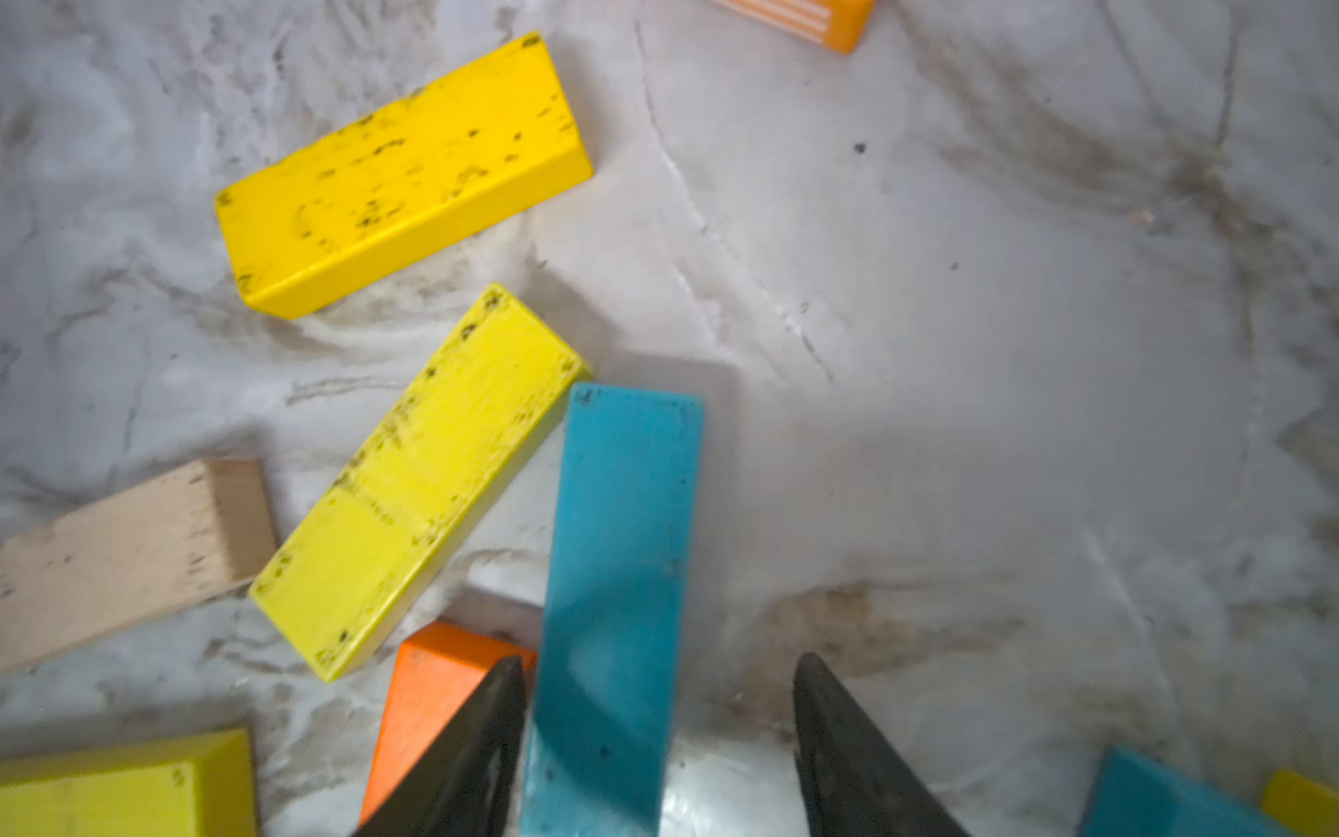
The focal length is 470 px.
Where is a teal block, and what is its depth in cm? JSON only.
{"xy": [597, 751], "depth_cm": 9.6}
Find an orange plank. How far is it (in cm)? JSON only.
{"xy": [443, 660], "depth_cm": 10.2}
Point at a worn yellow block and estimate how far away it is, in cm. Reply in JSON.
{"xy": [164, 789], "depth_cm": 10.6}
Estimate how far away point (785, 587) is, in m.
0.109
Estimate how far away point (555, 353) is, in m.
0.104
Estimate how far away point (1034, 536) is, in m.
0.104
